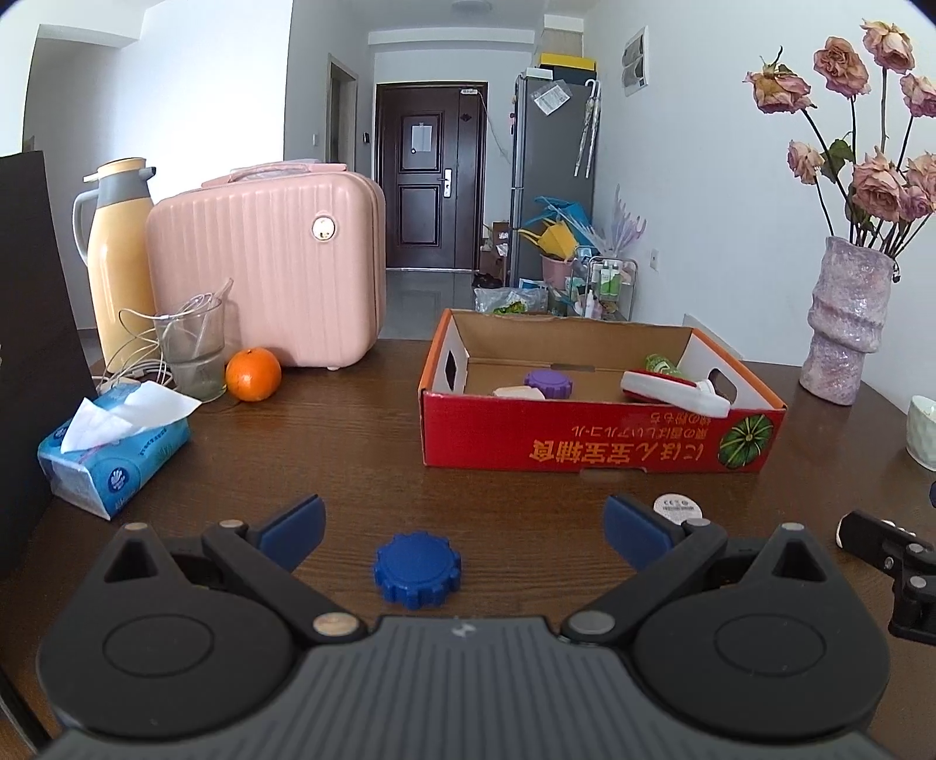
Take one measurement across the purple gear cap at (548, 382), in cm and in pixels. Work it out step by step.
Real span ≈ 5.2 cm
Opposite edges: (529, 373), (571, 394)
Span in pixels = √((571 - 529)² + (394 - 373)²) = 47 px
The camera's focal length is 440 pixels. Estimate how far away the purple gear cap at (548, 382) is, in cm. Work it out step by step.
Depth = focal length · real span / span in pixels = 440 · 5.2 / 47 = 48.7 cm
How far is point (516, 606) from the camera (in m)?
0.24
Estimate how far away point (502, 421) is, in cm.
33.2
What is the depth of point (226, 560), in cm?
7.3
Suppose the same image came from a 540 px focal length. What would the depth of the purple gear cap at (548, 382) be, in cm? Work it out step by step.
Depth = focal length · real span / span in pixels = 540 · 5.2 / 47 = 59.7 cm
